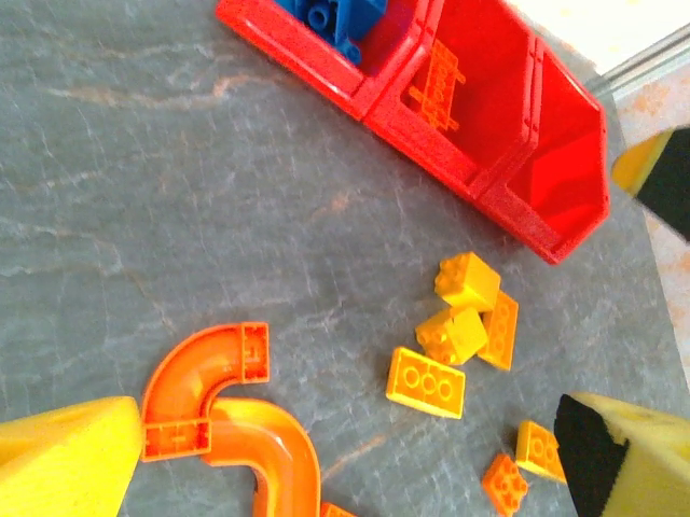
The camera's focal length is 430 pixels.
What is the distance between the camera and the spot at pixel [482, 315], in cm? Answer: 36.7 cm
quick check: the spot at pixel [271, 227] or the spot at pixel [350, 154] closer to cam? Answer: the spot at pixel [271, 227]
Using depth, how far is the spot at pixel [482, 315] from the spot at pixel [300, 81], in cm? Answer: 24.5 cm
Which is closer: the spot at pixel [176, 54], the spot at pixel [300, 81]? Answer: the spot at pixel [176, 54]
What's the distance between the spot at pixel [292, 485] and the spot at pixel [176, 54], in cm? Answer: 27.2 cm
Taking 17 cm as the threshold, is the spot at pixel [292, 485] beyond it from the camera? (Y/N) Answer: Y
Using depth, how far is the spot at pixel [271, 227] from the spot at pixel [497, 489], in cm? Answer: 25.9 cm
